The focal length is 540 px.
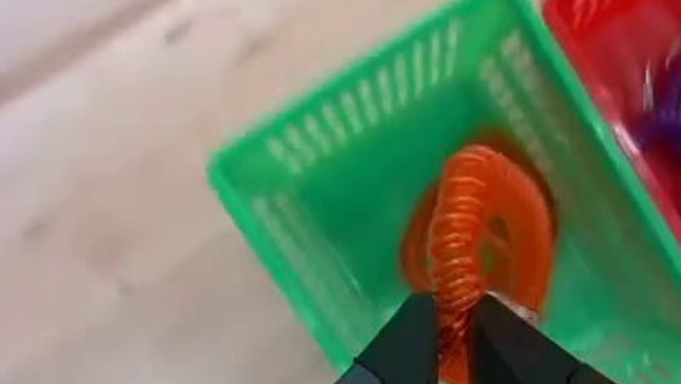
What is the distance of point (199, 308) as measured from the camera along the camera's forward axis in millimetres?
223

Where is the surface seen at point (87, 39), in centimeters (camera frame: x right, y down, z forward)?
(-9.8, -5.9, 22.9)

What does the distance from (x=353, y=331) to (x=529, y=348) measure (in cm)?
11.0

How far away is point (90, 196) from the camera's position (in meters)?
0.228

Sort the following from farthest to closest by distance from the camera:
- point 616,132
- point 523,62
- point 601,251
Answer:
point 601,251
point 523,62
point 616,132

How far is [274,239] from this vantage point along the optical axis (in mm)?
166

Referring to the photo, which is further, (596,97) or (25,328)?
(25,328)

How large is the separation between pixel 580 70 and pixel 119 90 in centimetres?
17.4

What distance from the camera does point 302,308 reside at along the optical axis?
161 mm

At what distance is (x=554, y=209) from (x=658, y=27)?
8.8 centimetres

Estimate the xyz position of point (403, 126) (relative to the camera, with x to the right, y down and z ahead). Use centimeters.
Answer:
(2.6, -2.6, 21.9)

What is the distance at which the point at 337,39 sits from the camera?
22.5cm

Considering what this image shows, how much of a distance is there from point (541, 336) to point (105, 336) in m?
0.193

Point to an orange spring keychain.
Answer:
[479, 244]

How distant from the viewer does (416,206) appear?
21.7 centimetres

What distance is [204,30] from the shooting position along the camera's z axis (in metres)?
0.228

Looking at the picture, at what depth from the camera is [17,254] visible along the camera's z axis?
0.748ft

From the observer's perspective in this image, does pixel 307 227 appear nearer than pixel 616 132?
No
